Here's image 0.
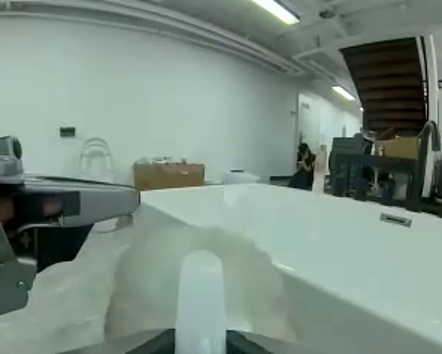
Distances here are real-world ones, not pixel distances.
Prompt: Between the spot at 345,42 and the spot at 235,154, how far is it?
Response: 8.4 ft

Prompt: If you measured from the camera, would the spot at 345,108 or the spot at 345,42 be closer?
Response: The spot at 345,42

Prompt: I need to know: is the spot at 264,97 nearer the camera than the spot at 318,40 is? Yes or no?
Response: No

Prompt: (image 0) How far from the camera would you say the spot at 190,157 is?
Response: 11.1 ft

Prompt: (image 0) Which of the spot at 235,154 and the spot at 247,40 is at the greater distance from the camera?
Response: The spot at 235,154

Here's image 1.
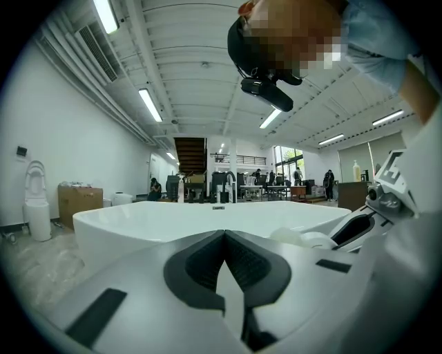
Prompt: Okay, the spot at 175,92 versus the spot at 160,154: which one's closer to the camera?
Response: The spot at 175,92

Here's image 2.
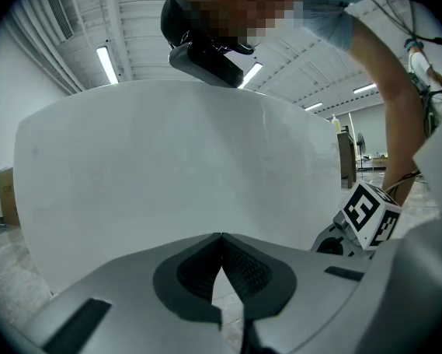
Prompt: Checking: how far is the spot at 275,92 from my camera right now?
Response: 10.6 ft

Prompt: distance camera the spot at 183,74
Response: 7.6 ft

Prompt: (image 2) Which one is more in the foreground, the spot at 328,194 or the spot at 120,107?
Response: The spot at 120,107

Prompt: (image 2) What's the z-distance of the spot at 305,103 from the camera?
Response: 12.1 ft

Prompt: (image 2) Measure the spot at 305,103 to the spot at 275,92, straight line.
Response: 5.4 ft

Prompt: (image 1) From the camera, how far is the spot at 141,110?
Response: 7.3 ft

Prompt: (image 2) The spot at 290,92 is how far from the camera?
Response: 10.3 ft

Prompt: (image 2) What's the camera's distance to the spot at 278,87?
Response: 9.6 ft

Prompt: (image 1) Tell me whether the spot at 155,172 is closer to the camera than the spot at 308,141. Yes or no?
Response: No

